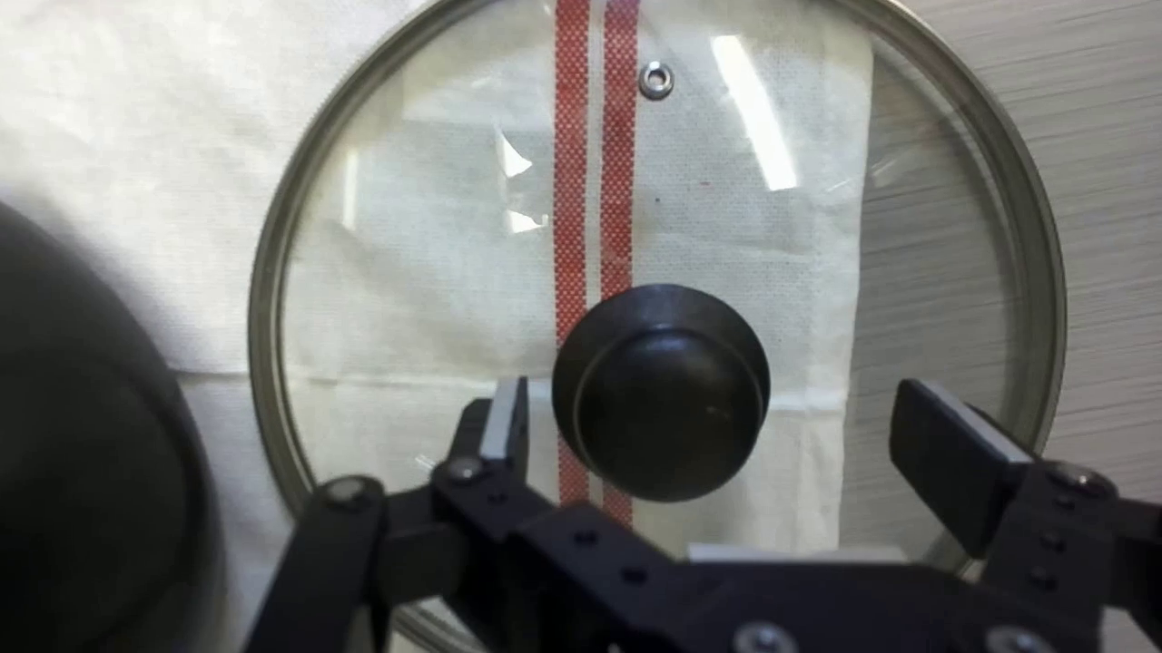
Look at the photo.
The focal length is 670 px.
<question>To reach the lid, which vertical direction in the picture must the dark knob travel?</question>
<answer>up</answer>
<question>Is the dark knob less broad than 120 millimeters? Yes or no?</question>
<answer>yes</answer>
